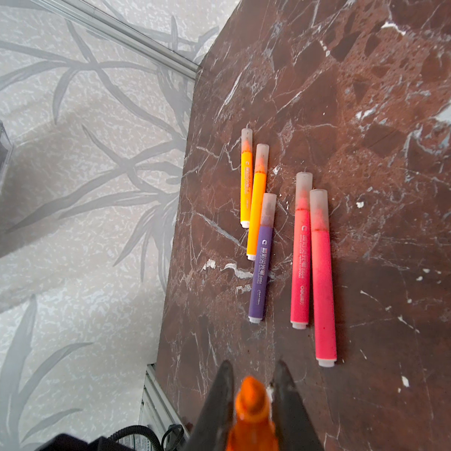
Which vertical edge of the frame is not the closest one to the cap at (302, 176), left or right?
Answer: Left
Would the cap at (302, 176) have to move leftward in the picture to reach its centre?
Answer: Yes
